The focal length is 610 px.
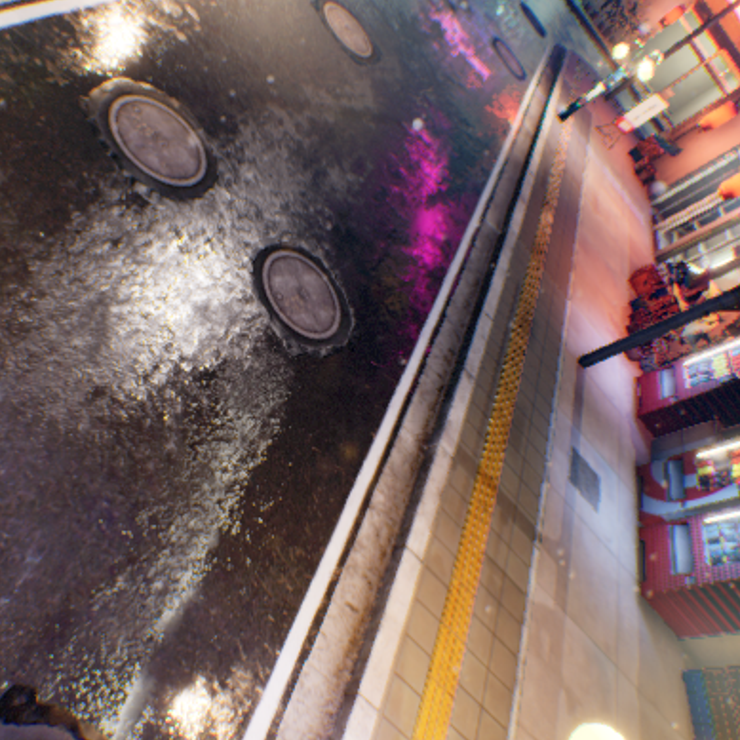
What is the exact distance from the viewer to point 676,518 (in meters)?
9.04

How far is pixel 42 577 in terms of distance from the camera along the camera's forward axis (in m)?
3.39

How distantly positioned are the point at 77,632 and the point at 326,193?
223 inches

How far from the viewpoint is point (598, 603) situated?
24.8 ft

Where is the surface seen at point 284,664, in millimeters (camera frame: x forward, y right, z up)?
(4372, -646, -2146)

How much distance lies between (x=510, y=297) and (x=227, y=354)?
219 inches

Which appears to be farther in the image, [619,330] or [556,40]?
[556,40]

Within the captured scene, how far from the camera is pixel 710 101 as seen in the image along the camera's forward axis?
103ft

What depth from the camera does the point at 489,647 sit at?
5802 mm

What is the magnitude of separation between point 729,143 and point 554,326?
12571mm

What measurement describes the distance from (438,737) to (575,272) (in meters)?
9.32

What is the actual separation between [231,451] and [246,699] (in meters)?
1.77

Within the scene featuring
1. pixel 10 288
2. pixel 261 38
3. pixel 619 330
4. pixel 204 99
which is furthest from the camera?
pixel 619 330

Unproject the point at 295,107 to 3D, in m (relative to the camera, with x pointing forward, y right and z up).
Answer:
(7.86, -1.01, 3.41)

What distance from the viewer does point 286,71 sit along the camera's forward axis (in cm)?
808

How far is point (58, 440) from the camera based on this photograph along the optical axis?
3789 mm

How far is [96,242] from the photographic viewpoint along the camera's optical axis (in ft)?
15.3

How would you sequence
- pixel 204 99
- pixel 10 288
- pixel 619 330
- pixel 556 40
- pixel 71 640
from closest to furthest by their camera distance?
1. pixel 71 640
2. pixel 10 288
3. pixel 204 99
4. pixel 619 330
5. pixel 556 40

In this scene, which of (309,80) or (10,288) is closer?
(10,288)

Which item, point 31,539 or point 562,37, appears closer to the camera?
point 31,539

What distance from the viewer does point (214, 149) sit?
20.6 feet

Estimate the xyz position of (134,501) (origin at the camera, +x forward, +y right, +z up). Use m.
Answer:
(4.02, -1.65, -0.91)

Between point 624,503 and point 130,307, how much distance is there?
7.58 meters
